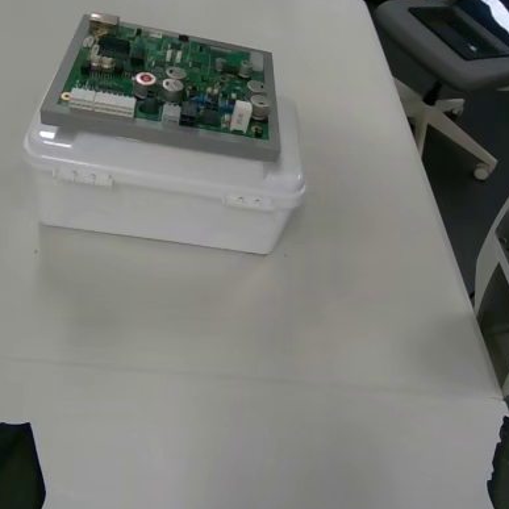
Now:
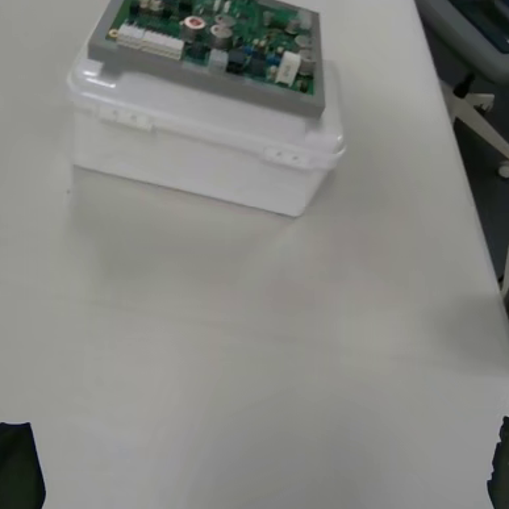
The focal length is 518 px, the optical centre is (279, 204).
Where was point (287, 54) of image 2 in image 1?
[238, 103]
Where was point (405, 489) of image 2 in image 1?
out of view
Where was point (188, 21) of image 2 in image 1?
[139, 77]
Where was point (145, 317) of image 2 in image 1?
[119, 373]
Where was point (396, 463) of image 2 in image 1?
[379, 497]
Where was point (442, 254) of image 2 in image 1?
[413, 277]
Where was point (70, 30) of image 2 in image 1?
[29, 84]
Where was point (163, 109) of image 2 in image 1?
[122, 165]
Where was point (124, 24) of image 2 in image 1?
[75, 86]
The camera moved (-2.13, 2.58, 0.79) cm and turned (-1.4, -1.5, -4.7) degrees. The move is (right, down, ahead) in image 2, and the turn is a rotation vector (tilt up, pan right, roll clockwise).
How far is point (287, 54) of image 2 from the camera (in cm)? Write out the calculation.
In image 1: (238, 103)
Lens distortion: small
Corrected for the turn = (238, 103) rotated by (1.4, 1.5, 4.7) degrees = (260, 87)
Disparity in y = 87 - 54 = 33 px
Pixels from centre = 87 - 204 = -117 px
Depth = (focal length · move down - pixels from centre · move ahead) / disparity = (518 · 2.58 - (-117) · 0.79) / 33 = (1336.44 - (-92.43)) / 33 = 1428.87 / 33 = 43.3 cm
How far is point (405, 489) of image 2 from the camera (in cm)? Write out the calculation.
In image 1: out of view, so can't triangulate
Depth by eye ≈ 40.2 cm
